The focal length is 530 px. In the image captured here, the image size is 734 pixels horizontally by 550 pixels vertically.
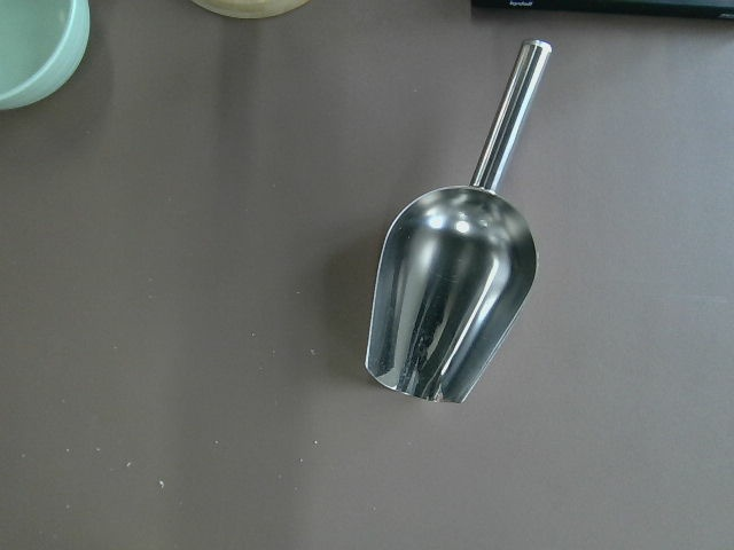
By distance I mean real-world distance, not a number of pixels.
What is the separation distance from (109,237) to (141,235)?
0.076 feet

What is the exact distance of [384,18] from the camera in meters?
0.374

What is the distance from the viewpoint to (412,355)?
13.94 inches

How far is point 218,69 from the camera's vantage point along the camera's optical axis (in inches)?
14.82

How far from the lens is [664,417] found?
363mm

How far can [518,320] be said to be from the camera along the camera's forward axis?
14.43 inches

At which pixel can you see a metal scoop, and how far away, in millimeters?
[453,292], 346 millimeters

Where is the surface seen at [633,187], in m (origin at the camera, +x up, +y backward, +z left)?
(0.059, -0.366, -0.183)

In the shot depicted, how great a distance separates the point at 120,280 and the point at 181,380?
0.083m

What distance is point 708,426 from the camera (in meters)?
0.362

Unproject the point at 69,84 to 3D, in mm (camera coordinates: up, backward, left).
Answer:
(136, -379, 214)

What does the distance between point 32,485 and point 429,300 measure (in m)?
0.309

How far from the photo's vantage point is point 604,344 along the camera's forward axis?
1.197 feet

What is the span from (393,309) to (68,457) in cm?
25.4

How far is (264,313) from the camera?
37.2cm
